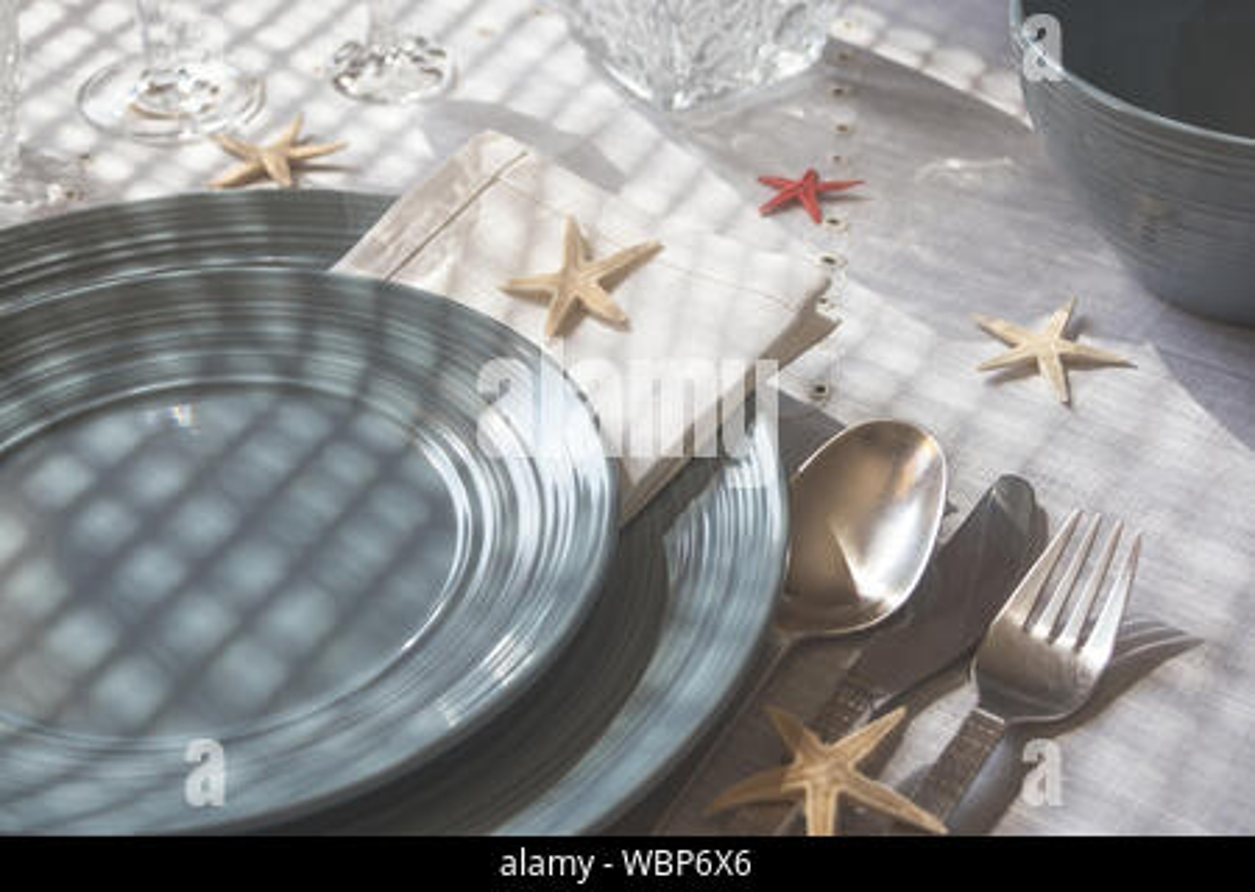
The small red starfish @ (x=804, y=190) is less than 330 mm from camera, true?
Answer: No.
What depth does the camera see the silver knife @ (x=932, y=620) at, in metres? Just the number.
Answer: 0.628
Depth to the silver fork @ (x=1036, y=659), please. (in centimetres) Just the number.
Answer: 61.6
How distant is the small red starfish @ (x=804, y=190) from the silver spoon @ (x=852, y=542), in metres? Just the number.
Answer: 0.188
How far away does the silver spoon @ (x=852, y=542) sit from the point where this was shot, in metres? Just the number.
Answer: 0.640
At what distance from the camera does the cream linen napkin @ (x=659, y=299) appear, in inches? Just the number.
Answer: 27.1
